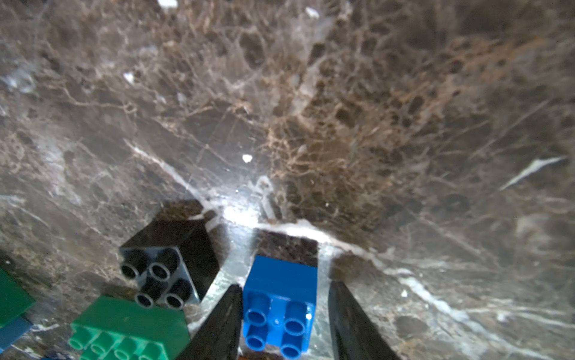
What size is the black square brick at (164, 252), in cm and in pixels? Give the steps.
Actual size: about 4.1 cm
Edges: (153, 221), (183, 306)
Size in the image = sqrt((183 - 153)^2 + (306 - 221)^2) = 90 px
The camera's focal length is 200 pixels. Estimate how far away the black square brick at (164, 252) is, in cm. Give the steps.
Depth = focal length * actual size / size in the image = 200 * 4.1 / 90 = 9.1 cm
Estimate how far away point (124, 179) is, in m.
0.100
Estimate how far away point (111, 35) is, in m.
0.076
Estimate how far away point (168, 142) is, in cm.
8.8
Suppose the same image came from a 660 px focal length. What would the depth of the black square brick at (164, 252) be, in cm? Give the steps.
Depth = focal length * actual size / size in the image = 660 * 4.1 / 90 = 30.1 cm
